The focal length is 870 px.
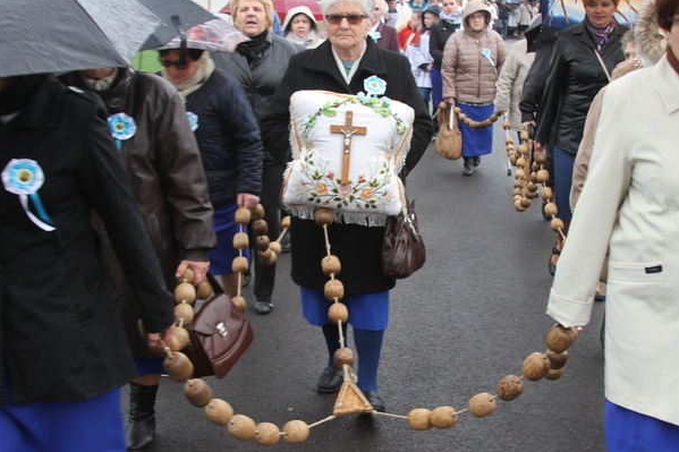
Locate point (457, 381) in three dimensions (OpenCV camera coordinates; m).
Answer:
(0.63, 0.83, 4.63)

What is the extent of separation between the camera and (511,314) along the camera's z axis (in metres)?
5.70

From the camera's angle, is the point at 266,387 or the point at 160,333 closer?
the point at 160,333

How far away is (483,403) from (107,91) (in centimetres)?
187

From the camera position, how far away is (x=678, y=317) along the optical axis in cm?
255

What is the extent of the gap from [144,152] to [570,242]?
1710mm

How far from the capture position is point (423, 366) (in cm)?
485

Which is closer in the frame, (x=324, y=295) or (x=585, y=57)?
(x=324, y=295)

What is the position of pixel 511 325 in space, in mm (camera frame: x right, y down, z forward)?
(1092, 632, 5487)

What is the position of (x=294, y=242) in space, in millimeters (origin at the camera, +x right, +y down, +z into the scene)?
(-215, 81, 4155)

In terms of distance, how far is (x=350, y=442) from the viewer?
401cm

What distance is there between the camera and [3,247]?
2566mm

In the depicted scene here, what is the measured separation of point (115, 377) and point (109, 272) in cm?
68

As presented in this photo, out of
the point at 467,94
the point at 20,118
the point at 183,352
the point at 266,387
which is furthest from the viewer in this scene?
the point at 467,94

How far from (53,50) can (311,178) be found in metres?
1.61

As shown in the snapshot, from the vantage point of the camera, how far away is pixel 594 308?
224 inches

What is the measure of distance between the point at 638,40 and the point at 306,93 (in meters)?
1.47

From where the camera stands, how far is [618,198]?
2.66 metres

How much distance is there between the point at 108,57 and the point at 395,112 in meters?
1.62

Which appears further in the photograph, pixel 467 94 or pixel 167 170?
pixel 467 94

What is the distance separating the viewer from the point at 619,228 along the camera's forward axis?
2.70 metres

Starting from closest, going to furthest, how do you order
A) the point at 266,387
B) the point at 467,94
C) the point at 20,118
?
the point at 20,118, the point at 266,387, the point at 467,94

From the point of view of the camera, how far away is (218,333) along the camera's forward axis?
3475 millimetres
